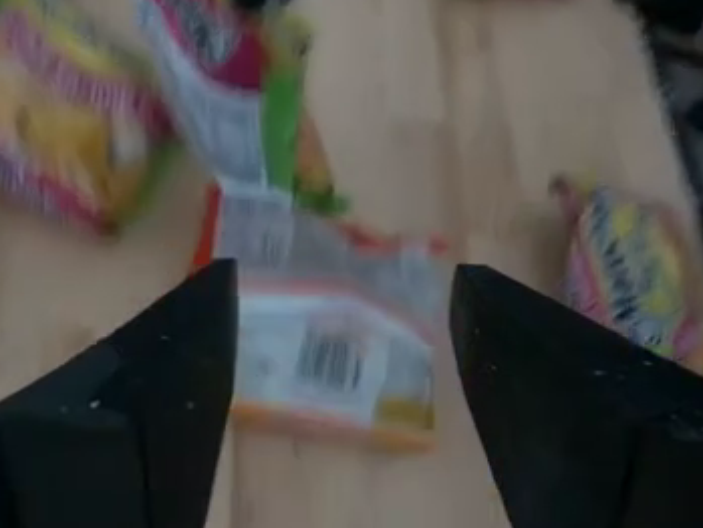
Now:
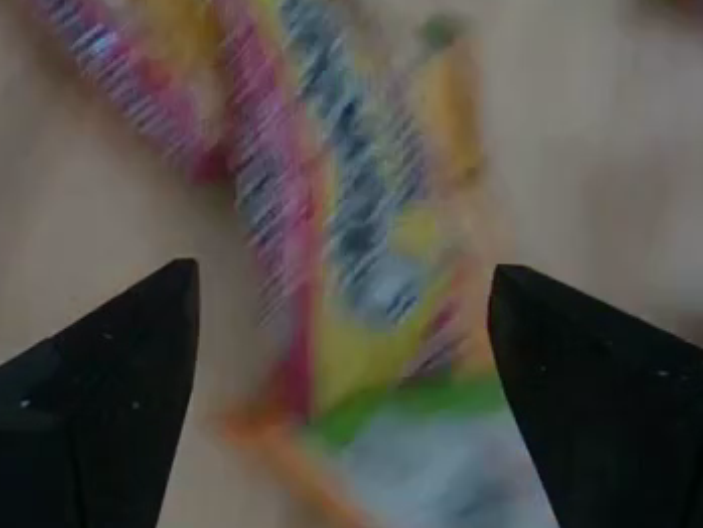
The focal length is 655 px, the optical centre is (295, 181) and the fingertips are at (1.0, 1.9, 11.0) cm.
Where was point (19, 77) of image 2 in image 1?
out of view
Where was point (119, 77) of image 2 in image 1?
[30, 189]
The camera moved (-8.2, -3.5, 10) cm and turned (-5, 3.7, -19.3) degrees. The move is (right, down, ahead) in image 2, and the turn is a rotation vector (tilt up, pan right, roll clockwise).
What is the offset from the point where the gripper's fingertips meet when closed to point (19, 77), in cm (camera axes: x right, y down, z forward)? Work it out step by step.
Match in image 1: out of view, so can't triangulate
Estimated depth ≈ 19.8 cm
Right of the camera = (x - centre x) · depth / focal length = (19 - 295) · 19.8 / 655 = -8.3 cm
Down from the camera = (y - centre y) · depth / focal length = (77 - 181) · 19.8 / 655 = -3.1 cm
Offset = (right, down, depth) - fingertips = (-8.3, -3.1, 19.8) - (1.0, 1.9, 11.0) = (-9.3, -5.0, 8.8) cm
Between the fingers? no
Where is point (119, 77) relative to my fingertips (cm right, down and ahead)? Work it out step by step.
Match in image 1: (30, 189)
Lens distortion: small
Corrected for the turn = (30, 189) rotated by (5, -3.7, 19.3) degrees = (0, 33)
Shift in x = 0 - 119 = -119 px
Pixels from centre = 0 - 295 = -295 px
Depth = (focal length · move right - pixels from centre · move ahead) / shift = (655 · (-8.2) - (-295) · 10) / (-119) = (-5371 - (-2950)) / (-119) = -2421 / (-119) = 20.3 cm
Right of the camera = (x - centre x) · depth / focal length = (119 - 295) · 20.3 / 655 = -5.5 cm
Down from the camera = (y - centre y) · depth / focal length = (77 - 181) · 20.3 / 655 = -3.2 cm
Offset = (right, down, depth) - fingertips = (-5.5, -3.2, 20.3) - (1.0, 1.9, 11.0) = (-6.5, -5.1, 9.3) cm
Between the fingers? no
